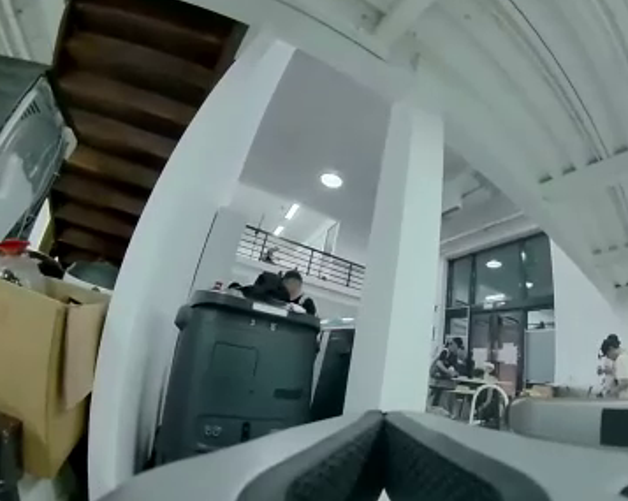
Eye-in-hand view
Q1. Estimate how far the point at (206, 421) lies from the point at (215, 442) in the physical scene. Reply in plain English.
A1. Roughly 8.1 centimetres.

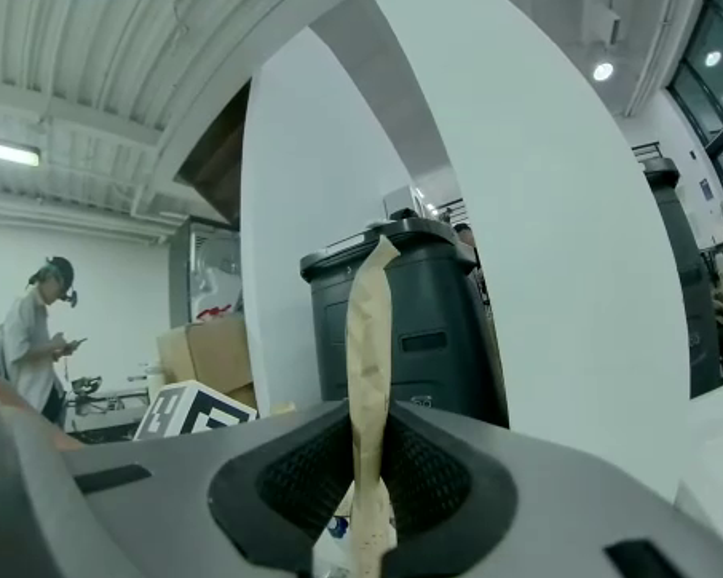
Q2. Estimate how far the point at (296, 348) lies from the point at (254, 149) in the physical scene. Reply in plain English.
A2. Roughly 89.4 centimetres.

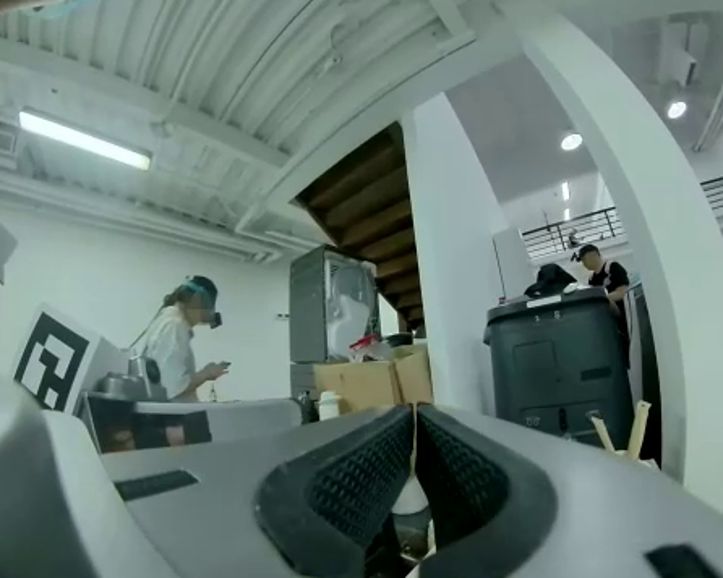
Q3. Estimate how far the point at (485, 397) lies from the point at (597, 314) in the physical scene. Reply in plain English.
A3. Roughly 72.5 centimetres.

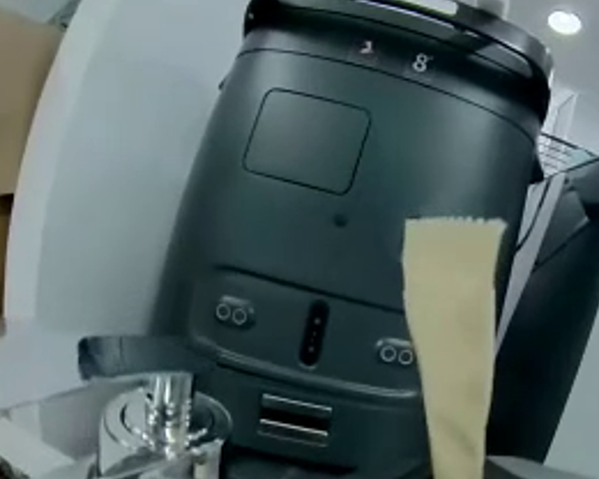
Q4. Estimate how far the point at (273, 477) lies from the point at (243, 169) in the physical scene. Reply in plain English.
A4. Roughly 45.8 centimetres.

